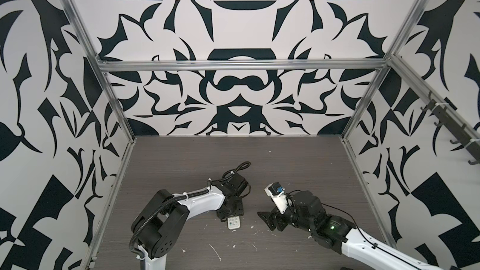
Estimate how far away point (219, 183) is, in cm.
71.0
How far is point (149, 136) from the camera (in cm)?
124.2
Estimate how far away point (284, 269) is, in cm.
81.0
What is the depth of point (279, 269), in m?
0.813
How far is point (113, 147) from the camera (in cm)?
111.5
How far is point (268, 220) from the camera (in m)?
0.697
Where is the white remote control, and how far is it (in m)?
(234, 223), 0.897 m
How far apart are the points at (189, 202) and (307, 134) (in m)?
0.940
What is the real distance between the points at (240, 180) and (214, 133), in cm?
54.9
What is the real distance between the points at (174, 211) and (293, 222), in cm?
36.0
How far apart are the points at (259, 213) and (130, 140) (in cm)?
86.3
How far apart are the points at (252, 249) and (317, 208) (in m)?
0.365
